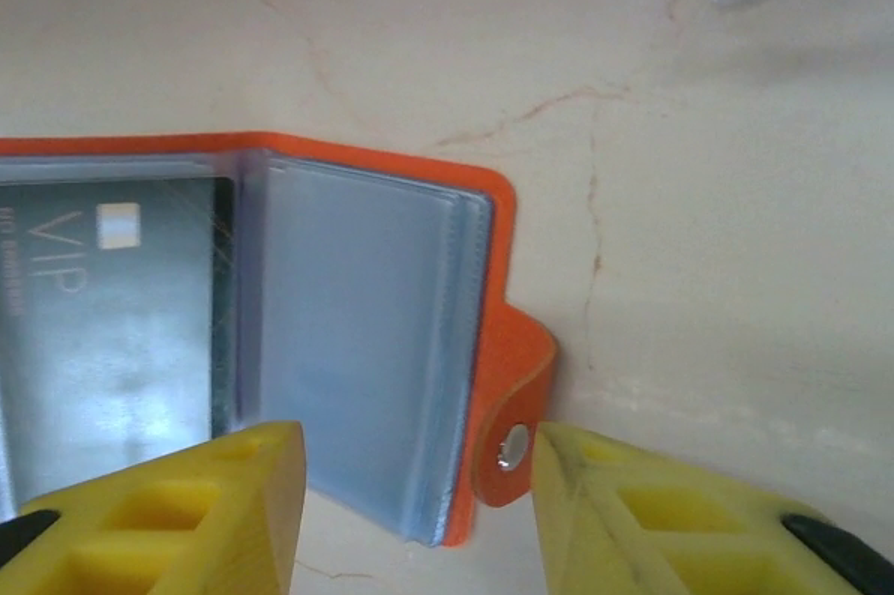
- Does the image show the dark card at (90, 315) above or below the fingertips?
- The dark card at (90, 315) appears above the fingertips in the image.
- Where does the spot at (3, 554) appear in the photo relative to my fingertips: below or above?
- The spot at (3, 554) appears below the fingertips in the photo.
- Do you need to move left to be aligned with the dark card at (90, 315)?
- yes
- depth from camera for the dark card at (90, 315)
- Maybe 5.4 in.
